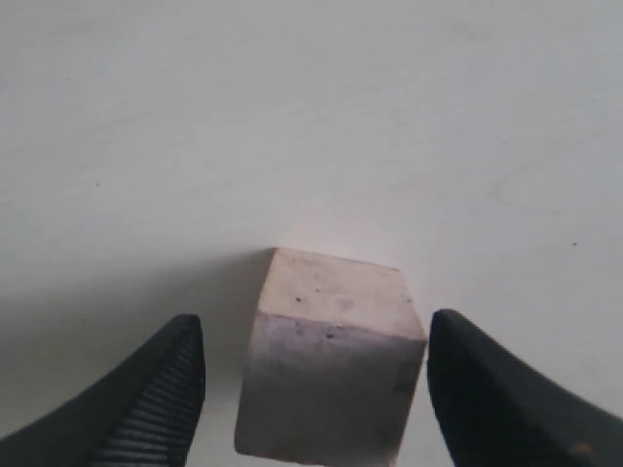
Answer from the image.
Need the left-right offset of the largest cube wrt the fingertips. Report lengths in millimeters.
4 mm right
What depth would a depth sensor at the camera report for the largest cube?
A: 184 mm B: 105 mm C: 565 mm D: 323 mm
B
